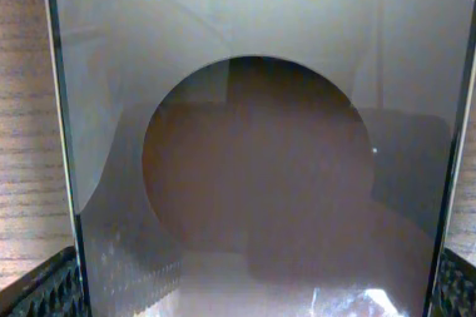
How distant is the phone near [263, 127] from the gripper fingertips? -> ~38 millimetres
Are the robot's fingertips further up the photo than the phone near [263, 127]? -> no
